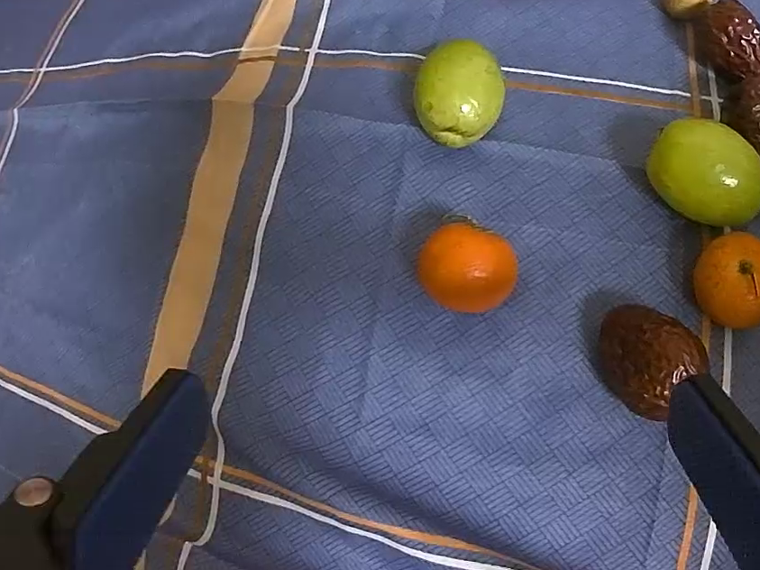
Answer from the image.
> Assess: is the orange seen at column 467, row 269 too wide for a finger spread of 3 inches?
No
> Which horizontal direction does the orange seen at column 467, row 269 take toward the green fruits seen at column 709, row 174 in this image, right or left?
Right
> In the image, should the orange seen at column 467, row 269 move up or down to reach the green fruits seen at column 709, row 174?
Up
